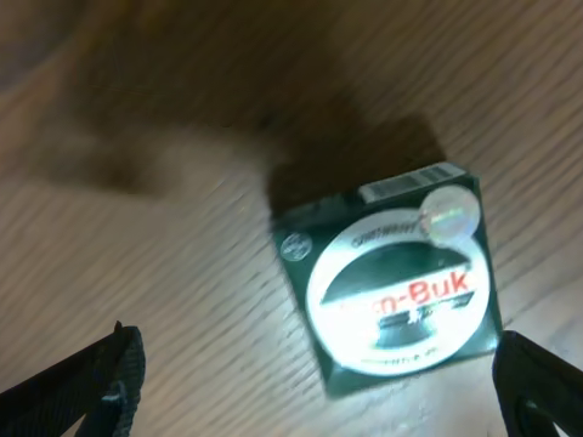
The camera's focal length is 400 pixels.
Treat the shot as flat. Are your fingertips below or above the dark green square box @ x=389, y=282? Below
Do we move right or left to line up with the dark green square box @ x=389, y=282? Right
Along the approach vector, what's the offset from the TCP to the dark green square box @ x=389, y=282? Approx. 2.6 cm
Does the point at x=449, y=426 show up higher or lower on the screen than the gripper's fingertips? Lower
